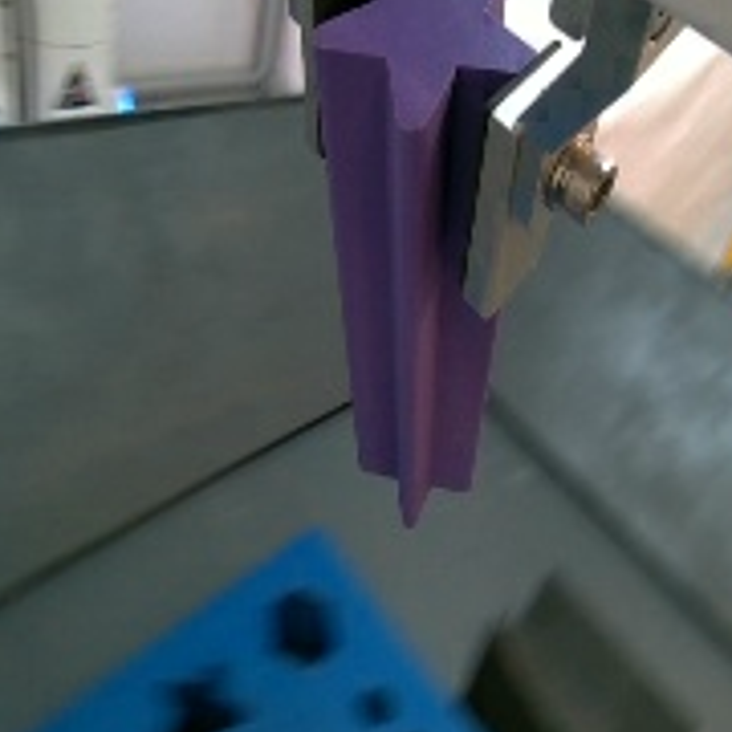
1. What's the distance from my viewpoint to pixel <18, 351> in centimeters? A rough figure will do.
~40 centimetres
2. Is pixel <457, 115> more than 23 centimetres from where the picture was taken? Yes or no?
No
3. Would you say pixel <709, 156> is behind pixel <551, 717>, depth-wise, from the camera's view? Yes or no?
Yes
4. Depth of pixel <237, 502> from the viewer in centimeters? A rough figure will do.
~49 centimetres
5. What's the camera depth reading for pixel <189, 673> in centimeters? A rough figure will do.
~35 centimetres
